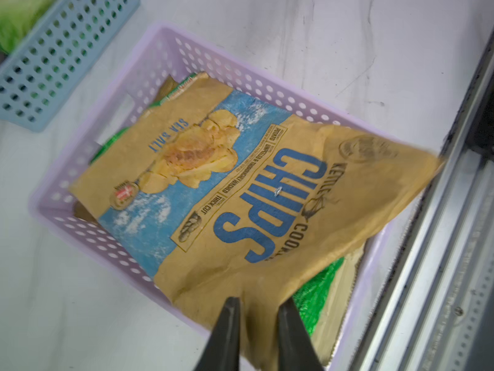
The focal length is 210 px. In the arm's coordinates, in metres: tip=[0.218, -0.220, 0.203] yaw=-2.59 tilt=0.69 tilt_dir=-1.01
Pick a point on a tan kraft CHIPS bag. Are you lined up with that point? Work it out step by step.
Tan kraft CHIPS bag: pixel (236, 194)
Going straight down, the gripper lands at: (246, 304)
Error right in the picture ~ -0.009 m
Error up in the picture ~ 0.062 m
Picture right, in the arm's axes = (cos(yaw), sin(yaw)) = (cos(-2.59), sin(-2.59)) = (-0.852, -0.524)
Picture up, in the arm's axes = (-sin(yaw), cos(yaw)) = (0.524, -0.852)
Move = error right * picture right + error up * picture up = -0.009 * (-0.852, -0.524) + 0.062 * (0.524, -0.852) = (0.040, -0.048) m
Target = tip + move = (0.218, -0.220) + (0.040, -0.048) = (0.258, -0.268) m
Distance to move = sqrt(0.040**2 + (-0.048)**2) = 0.062 m
Lined up (within 0.02 m)? 0.062 >= 0.02, so no
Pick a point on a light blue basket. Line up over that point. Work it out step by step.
Light blue basket: pixel (27, 90)
Going straight down, the gripper lands at: (246, 304)
Error right in the picture ~ -0.297 m
Error up in the picture ~ 0.206 m
Picture right, in the arm's axes = (cos(yaw), sin(yaw)) = (cos(-2.59), sin(-2.59)) = (-0.852, -0.524)
Picture up, in the arm's axes = (-sin(yaw), cos(yaw)) = (0.524, -0.852)
Move = error right * picture right + error up * picture up = -0.297 * (-0.852, -0.524) + 0.206 * (0.524, -0.852) = (0.361, -0.020) m
Target = tip + move = (0.218, -0.220) + (0.361, -0.020) = (0.579, -0.240) m
Distance to move = sqrt(0.361**2 + (-0.020)**2) = 0.362 m
Already lined up (within 0.02 m)? 0.362 >= 0.02, so no
